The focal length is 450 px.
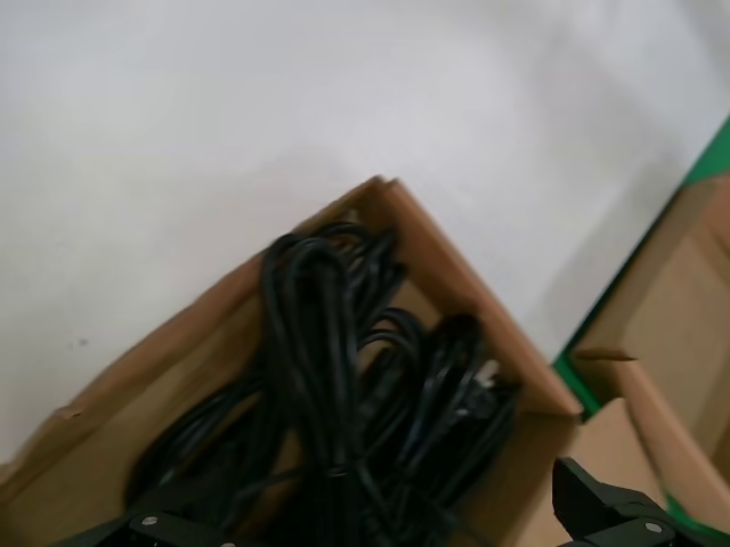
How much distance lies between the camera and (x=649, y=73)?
1.454 ft

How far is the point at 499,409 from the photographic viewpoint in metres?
0.26

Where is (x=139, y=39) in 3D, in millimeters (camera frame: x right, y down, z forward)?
(-133, -138, 257)

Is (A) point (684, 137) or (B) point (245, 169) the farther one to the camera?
(A) point (684, 137)

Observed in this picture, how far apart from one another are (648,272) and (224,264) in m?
0.31

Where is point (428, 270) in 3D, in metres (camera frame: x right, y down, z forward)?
(0.036, -0.003, 0.268)

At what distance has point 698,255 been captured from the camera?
42.1cm

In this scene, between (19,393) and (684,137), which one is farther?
(684,137)

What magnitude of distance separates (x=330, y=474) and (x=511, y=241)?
22.1cm

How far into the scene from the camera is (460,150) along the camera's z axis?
333mm

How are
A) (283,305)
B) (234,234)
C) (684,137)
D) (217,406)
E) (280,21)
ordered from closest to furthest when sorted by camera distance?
(283,305)
(217,406)
(234,234)
(280,21)
(684,137)

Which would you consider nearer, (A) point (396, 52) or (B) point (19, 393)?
(B) point (19, 393)

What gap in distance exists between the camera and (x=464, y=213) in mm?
324

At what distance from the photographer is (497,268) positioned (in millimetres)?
327

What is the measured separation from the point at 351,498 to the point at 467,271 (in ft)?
0.42

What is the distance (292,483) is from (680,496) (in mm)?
306

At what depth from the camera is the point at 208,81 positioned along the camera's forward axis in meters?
0.27

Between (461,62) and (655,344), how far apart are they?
0.28 m

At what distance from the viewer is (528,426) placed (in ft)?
0.93

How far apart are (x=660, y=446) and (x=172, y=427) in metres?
0.33

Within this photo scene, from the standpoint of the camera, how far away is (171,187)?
9.83 inches

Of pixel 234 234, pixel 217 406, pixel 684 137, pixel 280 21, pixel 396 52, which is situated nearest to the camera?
pixel 217 406

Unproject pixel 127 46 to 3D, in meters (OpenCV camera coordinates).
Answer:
(-0.138, -0.132, 0.254)
